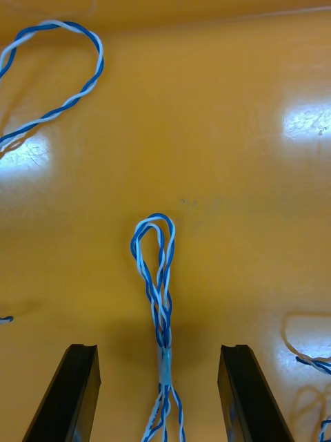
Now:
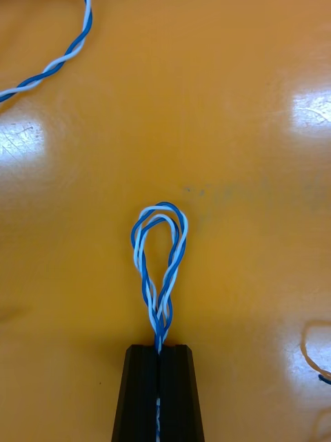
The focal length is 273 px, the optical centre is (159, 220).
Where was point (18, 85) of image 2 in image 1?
[42, 117]
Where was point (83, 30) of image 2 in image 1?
[96, 73]
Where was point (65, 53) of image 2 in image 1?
[81, 90]
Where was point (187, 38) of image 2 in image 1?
[180, 77]
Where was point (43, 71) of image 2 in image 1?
[63, 105]
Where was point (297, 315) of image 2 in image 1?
[276, 306]
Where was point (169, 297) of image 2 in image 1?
[167, 292]
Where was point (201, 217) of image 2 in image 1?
[193, 223]
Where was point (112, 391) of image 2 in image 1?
[118, 373]
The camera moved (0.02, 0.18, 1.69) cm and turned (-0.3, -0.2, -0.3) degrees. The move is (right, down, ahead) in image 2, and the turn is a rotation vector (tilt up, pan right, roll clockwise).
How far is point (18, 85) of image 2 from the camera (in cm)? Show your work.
Match in image 1: (42, 117)
Lens distortion: small
Corrected for the turn = (42, 117) rotated by (0.3, 0.2, 0.3) degrees = (43, 115)
Shift in y = 115 - 85 = 30 px
Pixels from centre = 115 - 220 = -105 px
Depth = (focal length * move down - pixels from centre * move ahead) / shift = (273 * 0.18 - (-105) * 1.69) / 30 = (49.14 - (-177.45)) / 30 = 226.59 / 30 = 7.6 cm
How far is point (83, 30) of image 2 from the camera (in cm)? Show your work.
Match in image 1: (96, 73)
Lens distortion: too large to triangulate
Depth ~ 7.6 cm
